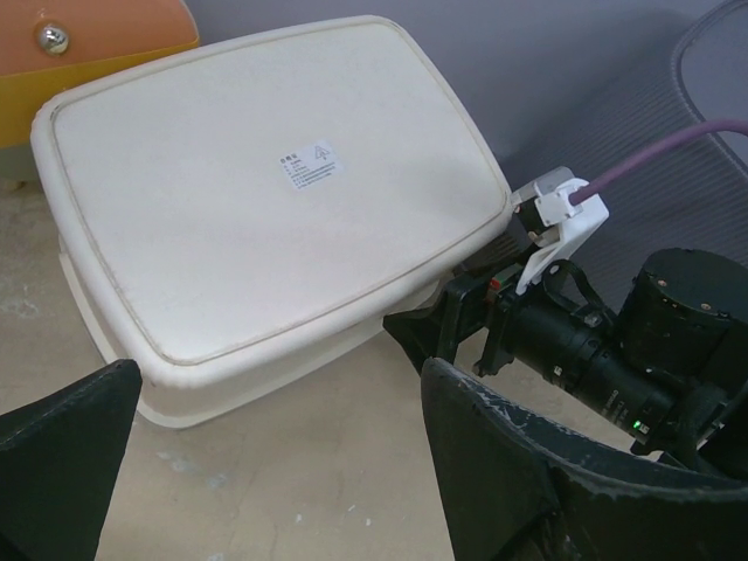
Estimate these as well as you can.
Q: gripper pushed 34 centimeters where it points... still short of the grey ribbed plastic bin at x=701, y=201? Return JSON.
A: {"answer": false}
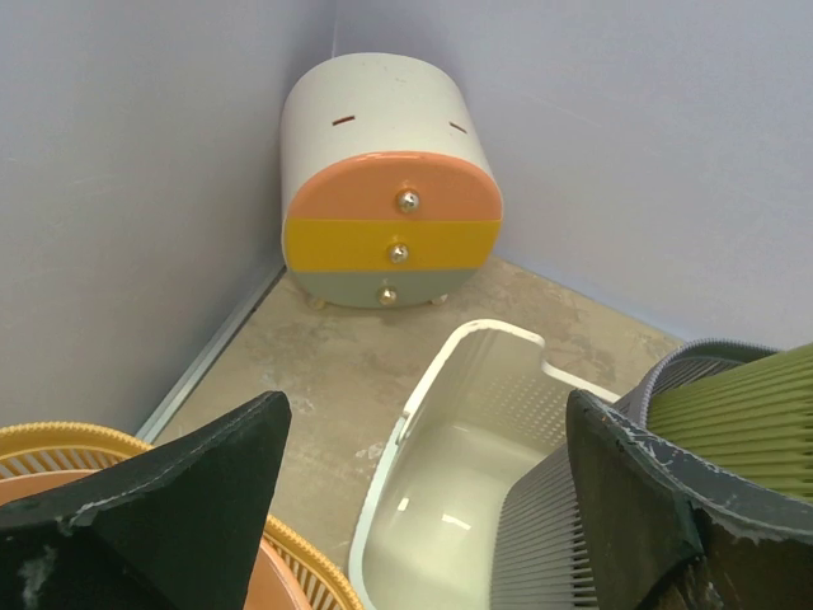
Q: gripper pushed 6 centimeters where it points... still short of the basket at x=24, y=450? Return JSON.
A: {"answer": false}
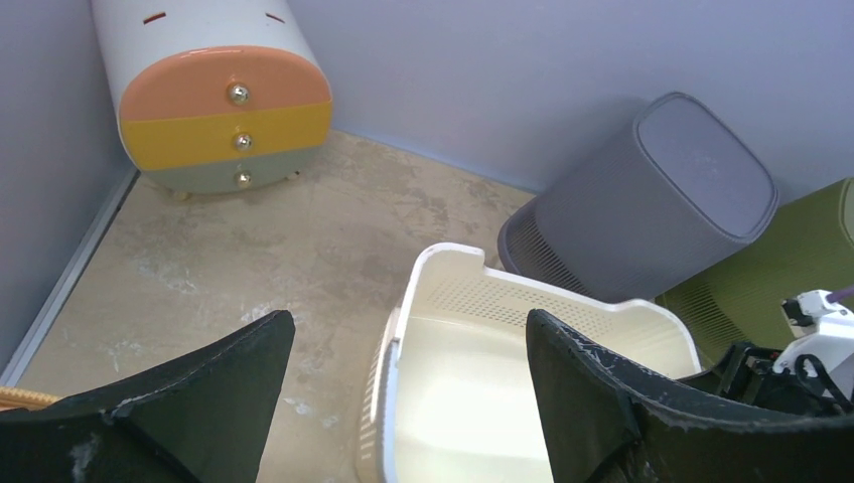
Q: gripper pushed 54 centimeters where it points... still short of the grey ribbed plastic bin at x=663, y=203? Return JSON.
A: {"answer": false}
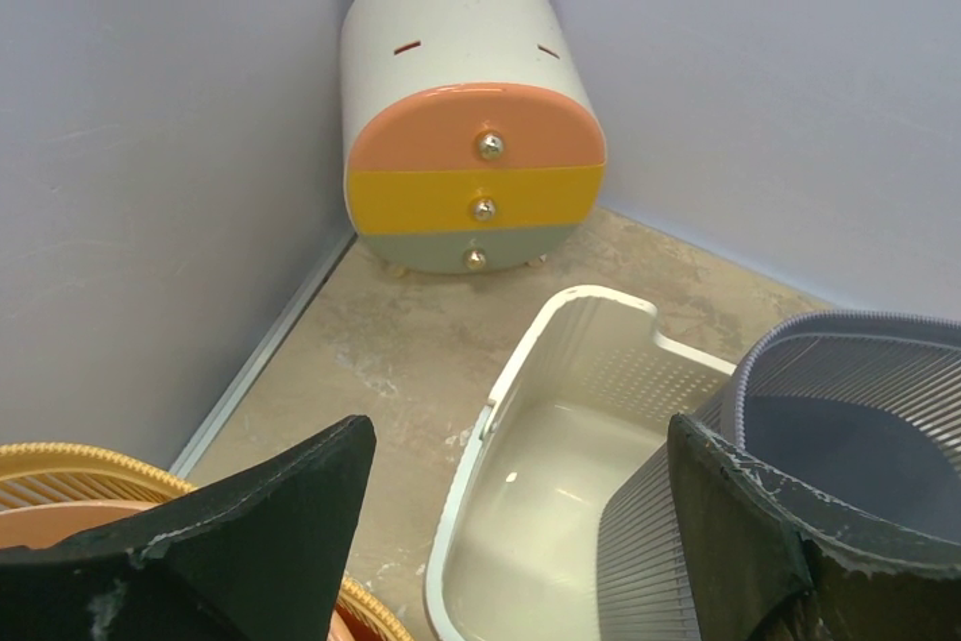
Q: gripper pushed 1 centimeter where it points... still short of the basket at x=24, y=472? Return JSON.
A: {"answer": true}
